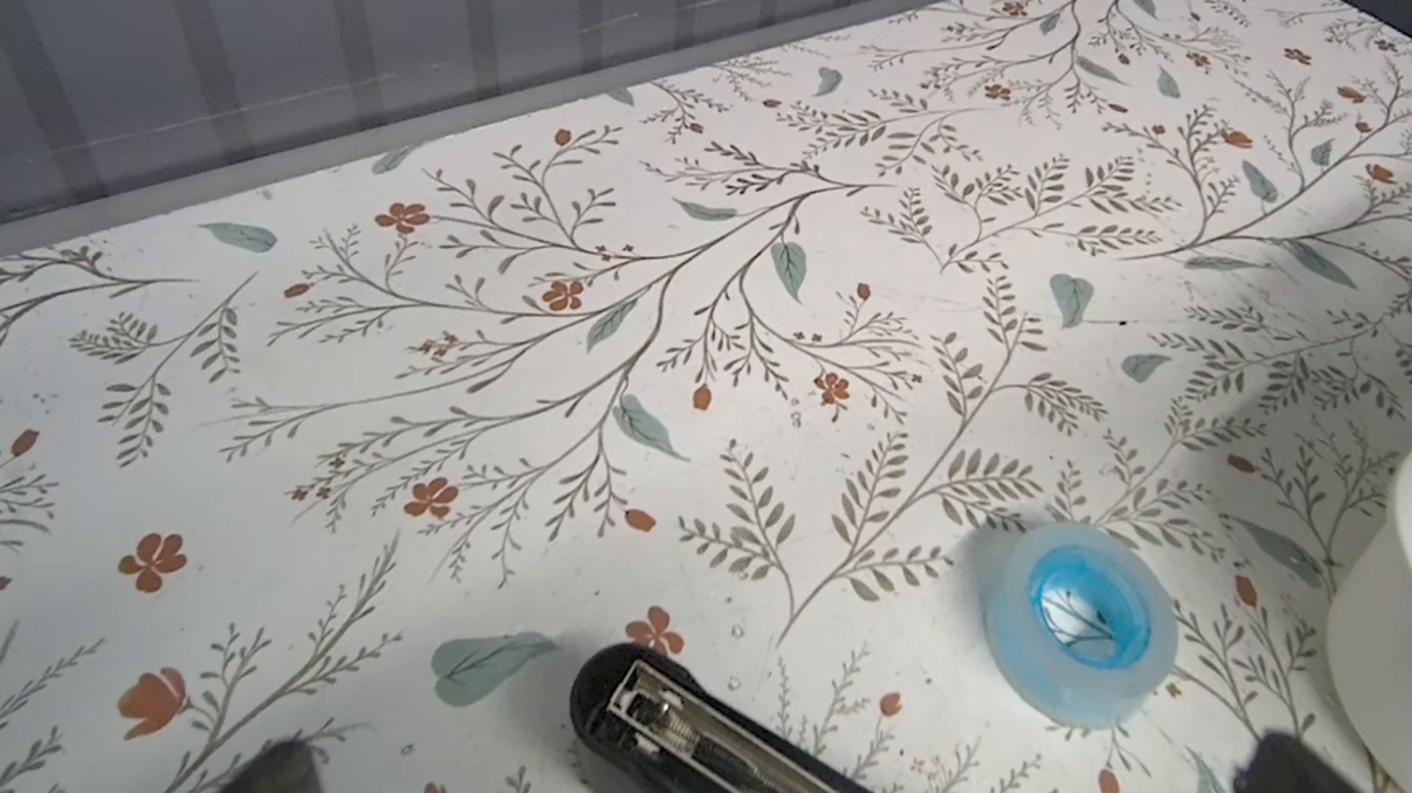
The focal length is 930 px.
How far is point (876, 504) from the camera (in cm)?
30.5
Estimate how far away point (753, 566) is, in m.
0.284
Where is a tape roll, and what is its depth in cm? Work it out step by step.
Location: (1083, 634)
Opposite edges: (1027, 702), (1130, 550)
Size in pixels = √((1130 - 1027)² + (702 - 550)²) = 184 px
Actual size ≈ 5.3 cm
Depth = focal length · actual size / size in pixels = 930 · 5.3 / 184 = 26.8 cm
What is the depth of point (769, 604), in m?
0.276
